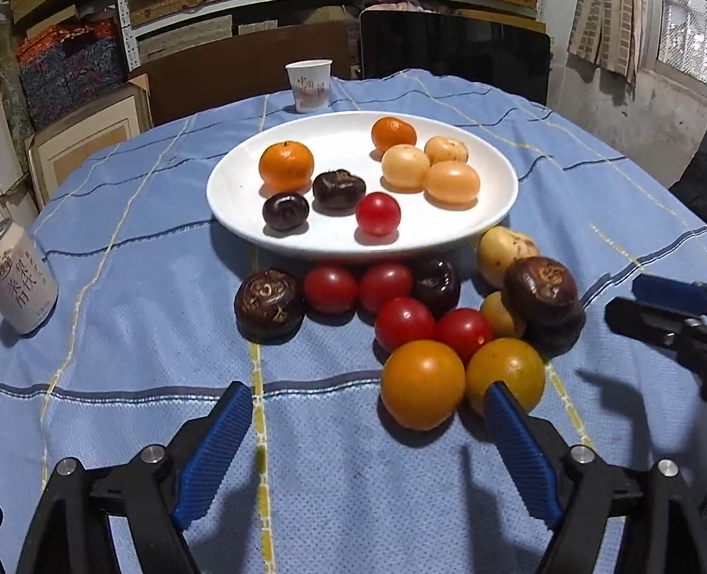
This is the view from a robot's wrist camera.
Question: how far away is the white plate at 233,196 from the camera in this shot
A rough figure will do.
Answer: 26 cm.

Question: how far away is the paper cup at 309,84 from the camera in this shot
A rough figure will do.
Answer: 45 cm.

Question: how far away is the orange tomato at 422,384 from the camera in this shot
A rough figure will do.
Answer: 13 cm.

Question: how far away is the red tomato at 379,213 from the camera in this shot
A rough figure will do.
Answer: 21 cm.

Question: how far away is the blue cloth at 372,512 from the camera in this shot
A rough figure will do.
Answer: 12 cm.

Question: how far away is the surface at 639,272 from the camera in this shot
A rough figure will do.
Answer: 20 cm.

